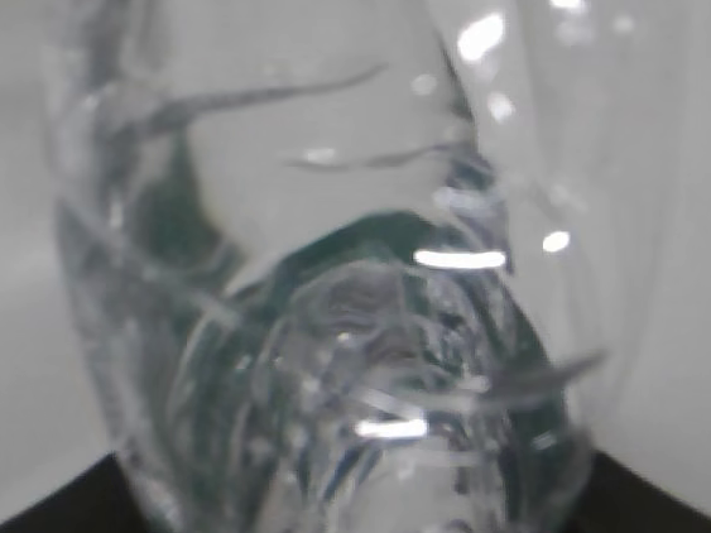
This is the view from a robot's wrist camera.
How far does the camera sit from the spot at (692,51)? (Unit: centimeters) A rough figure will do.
41cm
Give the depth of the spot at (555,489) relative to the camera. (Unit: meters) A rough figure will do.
0.08m
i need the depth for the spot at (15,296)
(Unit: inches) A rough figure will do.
9in
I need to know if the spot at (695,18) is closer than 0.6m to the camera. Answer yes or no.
yes
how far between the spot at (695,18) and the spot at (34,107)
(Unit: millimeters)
397mm
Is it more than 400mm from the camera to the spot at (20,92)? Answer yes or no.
no
